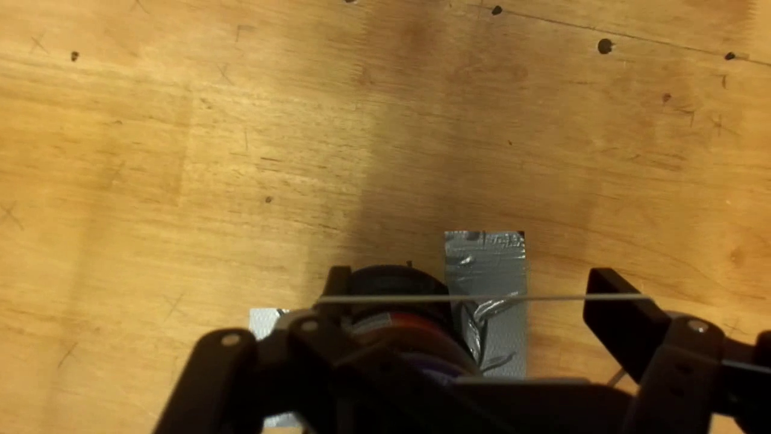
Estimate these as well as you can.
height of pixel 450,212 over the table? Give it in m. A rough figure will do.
0.00 meters
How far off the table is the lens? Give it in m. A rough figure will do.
0.27 meters
